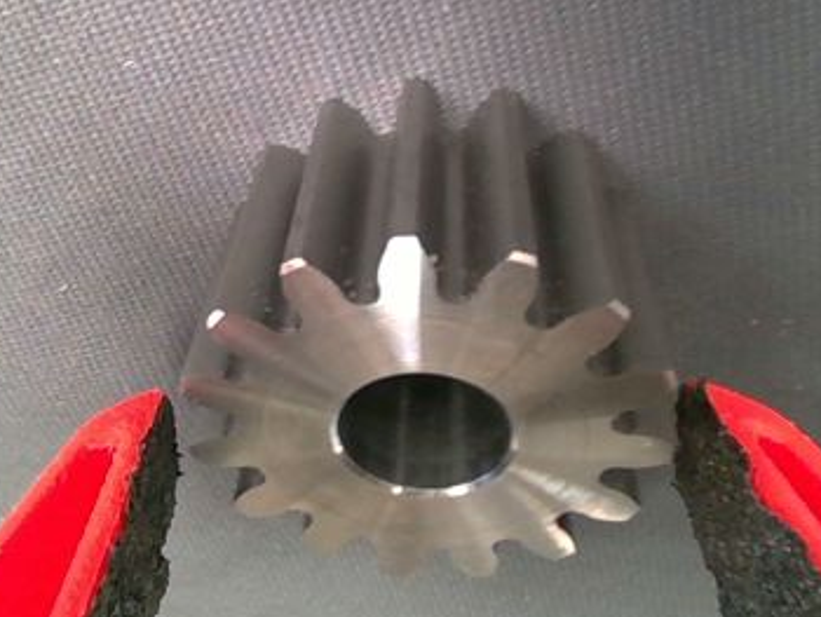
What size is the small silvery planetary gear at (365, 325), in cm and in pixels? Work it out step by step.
True span ≈ 4.3 cm
Endpoints: (207, 321), (652, 334)
Span in pixels = sqrt((652 - 207)^2 + (334 - 321)^2) = 445 px
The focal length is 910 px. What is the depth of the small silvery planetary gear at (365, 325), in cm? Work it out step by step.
Depth = focal length * true span / span in pixels = 910 * 4.3 / 445 = 8.8 cm
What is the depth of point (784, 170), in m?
0.084
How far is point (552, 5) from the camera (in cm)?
7.7
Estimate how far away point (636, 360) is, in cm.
8.5
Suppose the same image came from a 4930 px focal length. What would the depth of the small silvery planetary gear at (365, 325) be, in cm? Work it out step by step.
Depth = focal length * true span / span in pixels = 4930 * 4.3 / 445 = 47.6 cm
